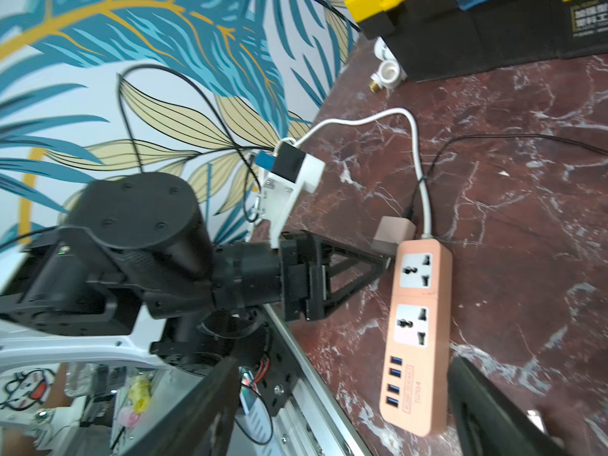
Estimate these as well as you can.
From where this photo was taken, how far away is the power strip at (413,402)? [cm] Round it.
Roughly 22 centimetres
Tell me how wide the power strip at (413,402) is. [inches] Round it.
Roughly 2 inches
